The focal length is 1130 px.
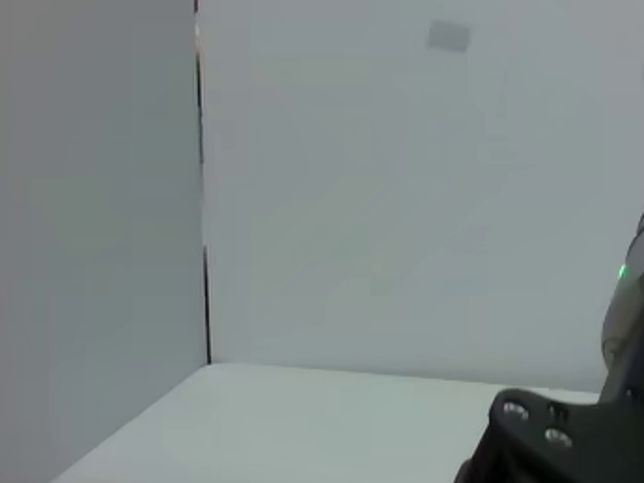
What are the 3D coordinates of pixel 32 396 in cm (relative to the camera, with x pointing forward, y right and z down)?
(70.0, -18.1, 9.7)

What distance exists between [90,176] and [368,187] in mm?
251

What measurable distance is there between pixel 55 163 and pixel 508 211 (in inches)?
14.28

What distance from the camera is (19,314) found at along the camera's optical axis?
682 millimetres

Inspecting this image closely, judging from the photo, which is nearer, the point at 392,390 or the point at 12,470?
the point at 12,470

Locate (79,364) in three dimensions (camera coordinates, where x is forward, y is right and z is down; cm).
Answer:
(75.9, -16.4, 8.4)

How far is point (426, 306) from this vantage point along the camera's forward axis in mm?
929

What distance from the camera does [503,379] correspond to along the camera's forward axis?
3.016ft

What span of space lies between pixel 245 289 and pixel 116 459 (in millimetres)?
241

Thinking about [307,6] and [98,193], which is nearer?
[98,193]

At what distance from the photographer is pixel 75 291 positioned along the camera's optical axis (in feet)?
2.460

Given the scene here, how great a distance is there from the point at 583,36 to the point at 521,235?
156mm

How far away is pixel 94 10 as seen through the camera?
30.13 inches

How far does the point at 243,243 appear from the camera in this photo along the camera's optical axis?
3.157 feet

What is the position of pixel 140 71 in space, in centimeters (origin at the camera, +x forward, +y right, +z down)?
(83.9, -13.4, -12.6)

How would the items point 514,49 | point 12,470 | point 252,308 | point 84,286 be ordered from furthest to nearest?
point 252,308 > point 514,49 > point 84,286 > point 12,470

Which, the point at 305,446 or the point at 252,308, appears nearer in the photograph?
the point at 305,446

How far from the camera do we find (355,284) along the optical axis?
0.942 m

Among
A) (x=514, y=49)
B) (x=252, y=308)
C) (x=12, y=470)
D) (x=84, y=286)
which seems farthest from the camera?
(x=252, y=308)

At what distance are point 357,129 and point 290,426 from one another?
0.817 feet

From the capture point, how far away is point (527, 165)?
0.888 metres

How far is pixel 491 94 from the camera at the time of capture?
886 millimetres

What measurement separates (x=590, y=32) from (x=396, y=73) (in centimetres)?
14.5
